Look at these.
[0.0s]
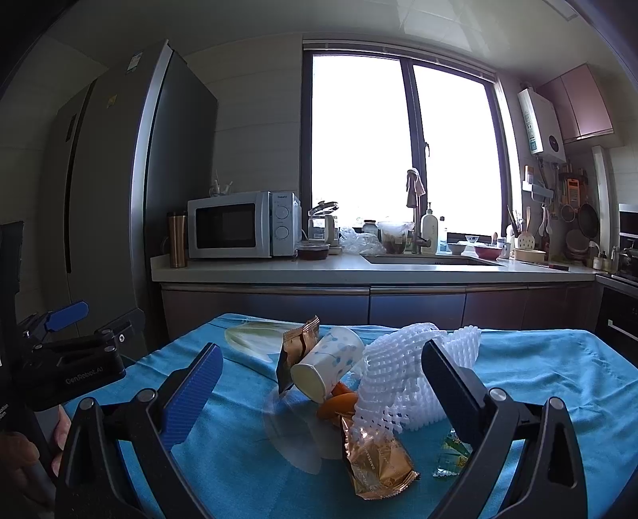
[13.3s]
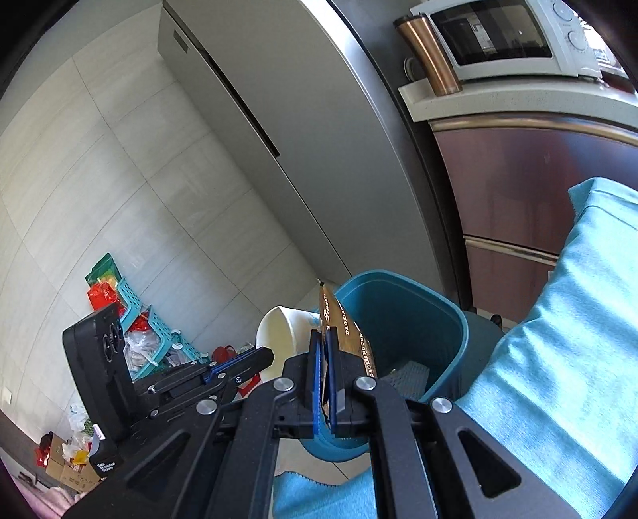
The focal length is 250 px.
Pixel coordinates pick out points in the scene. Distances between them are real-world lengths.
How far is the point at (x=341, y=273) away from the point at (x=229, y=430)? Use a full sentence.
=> distance from the point at (x=341, y=273) to the point at (x=229, y=430) is roughly 1.163 m
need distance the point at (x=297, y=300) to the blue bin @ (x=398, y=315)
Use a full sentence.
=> distance from the point at (x=297, y=300) to the blue bin @ (x=398, y=315) is roughly 1.247 m
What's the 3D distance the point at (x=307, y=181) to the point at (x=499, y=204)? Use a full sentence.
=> From the point at (x=307, y=181) to the point at (x=499, y=204) it is 0.605 m.
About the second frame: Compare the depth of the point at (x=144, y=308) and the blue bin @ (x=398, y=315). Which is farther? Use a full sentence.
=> Measured from the camera, the farther of the point at (x=144, y=308) and the blue bin @ (x=398, y=315) is the point at (x=144, y=308).
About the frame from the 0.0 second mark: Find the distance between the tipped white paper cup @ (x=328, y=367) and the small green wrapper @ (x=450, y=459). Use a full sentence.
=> Going straight from the tipped white paper cup @ (x=328, y=367) to the small green wrapper @ (x=450, y=459) covers 0.162 m.
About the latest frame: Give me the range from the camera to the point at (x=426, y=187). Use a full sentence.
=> The distance between the camera and the point at (x=426, y=187) comes out to 0.527 m.
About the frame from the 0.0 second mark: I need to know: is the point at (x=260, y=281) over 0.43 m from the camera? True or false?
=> True.
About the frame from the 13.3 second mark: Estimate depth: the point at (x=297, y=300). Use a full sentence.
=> From the lens, the point at (x=297, y=300) is about 1.542 m away.
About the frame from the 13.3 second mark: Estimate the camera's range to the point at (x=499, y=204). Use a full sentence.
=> The distance between the lens and the point at (x=499, y=204) is 0.430 m.
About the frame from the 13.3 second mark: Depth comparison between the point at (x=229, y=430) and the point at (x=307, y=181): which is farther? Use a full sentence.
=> Seen from the camera, of the point at (x=229, y=430) and the point at (x=307, y=181) the further one is the point at (x=307, y=181).
